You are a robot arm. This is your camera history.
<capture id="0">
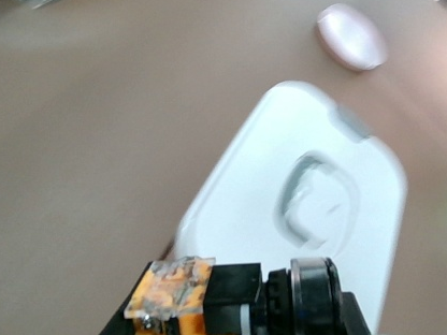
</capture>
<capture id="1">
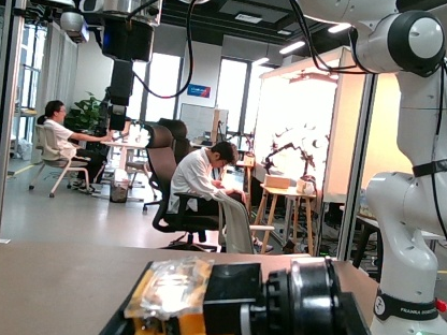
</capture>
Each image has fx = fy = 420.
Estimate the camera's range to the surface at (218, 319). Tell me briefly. About 12.5 centimetres from the camera.
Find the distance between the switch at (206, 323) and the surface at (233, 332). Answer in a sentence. My estimate is 0.8 centimetres.
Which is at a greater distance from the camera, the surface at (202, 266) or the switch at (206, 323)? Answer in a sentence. The surface at (202, 266) lies farther out.
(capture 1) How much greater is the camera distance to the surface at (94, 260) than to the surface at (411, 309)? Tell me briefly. 48.5 centimetres more distance.
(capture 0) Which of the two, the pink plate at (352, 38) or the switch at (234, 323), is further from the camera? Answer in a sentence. The pink plate, it's more distant.
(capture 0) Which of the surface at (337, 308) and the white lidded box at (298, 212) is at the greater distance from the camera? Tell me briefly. the white lidded box at (298, 212)
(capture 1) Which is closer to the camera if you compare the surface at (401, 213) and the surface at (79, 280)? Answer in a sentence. That's the surface at (401, 213).
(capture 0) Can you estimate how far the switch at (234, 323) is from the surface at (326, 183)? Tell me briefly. Roughly 38.9 centimetres.
